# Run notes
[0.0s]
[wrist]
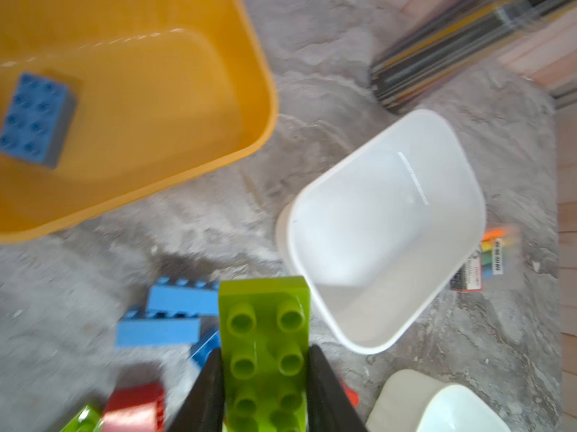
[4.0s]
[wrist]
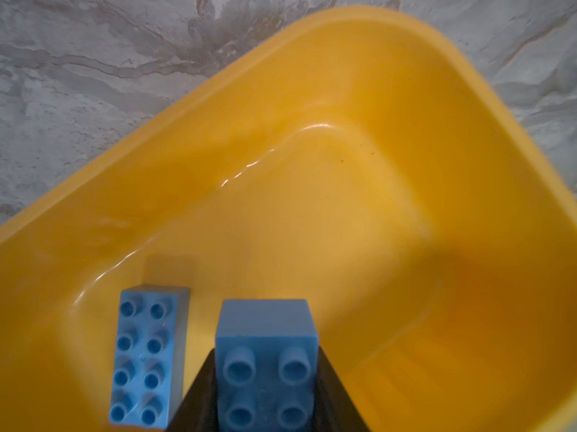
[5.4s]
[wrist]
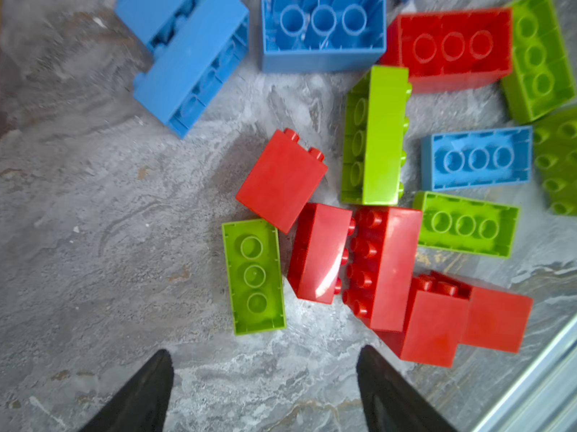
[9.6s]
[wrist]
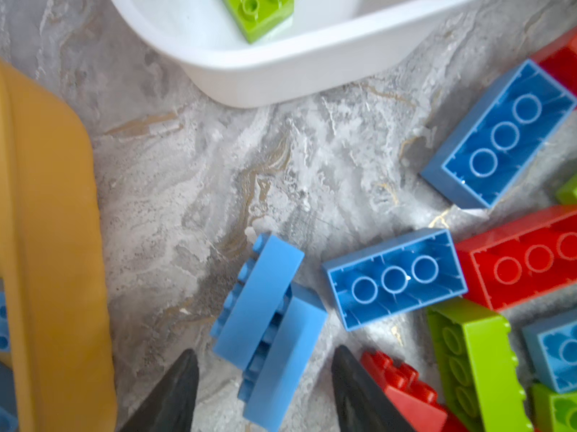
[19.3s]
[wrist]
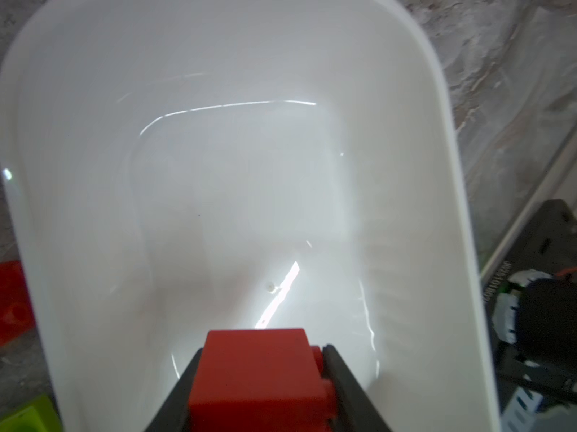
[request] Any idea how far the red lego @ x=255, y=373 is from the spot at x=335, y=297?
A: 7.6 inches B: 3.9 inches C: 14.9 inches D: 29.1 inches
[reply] B
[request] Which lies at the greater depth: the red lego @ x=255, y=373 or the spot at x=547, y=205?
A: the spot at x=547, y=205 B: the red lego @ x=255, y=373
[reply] A
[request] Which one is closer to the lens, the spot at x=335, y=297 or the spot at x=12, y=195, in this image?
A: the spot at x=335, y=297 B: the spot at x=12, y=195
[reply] B
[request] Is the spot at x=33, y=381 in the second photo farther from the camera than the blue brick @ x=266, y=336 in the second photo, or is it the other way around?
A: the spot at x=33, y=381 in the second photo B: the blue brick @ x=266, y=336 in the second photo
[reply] A
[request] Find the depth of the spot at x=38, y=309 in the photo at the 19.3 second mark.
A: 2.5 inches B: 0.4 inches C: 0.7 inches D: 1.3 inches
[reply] A
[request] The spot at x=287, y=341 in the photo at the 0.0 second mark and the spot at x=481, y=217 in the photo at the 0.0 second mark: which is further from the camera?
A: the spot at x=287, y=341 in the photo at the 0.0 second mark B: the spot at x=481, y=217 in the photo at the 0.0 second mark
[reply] B
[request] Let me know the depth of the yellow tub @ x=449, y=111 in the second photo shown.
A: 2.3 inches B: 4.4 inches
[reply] B
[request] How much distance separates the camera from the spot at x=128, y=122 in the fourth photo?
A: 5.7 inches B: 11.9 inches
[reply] A
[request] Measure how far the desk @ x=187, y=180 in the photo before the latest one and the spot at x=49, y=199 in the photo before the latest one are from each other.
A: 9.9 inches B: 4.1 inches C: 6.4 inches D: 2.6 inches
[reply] D
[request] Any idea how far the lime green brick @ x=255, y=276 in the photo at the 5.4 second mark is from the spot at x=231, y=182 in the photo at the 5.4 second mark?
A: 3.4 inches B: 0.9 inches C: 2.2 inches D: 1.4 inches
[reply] C
